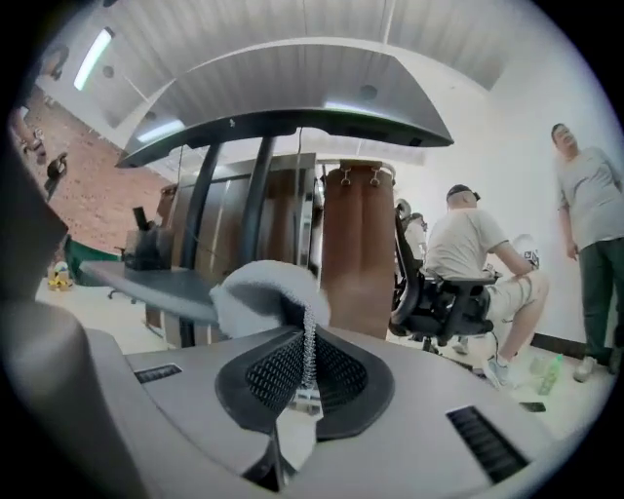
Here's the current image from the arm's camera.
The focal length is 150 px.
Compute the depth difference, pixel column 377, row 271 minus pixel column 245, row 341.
37.6 cm.

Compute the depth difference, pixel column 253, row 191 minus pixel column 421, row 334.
-17.7 cm.

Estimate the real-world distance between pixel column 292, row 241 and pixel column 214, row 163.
39.7 cm.

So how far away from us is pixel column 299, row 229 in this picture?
47.6 cm.

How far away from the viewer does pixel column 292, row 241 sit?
47.3 cm.

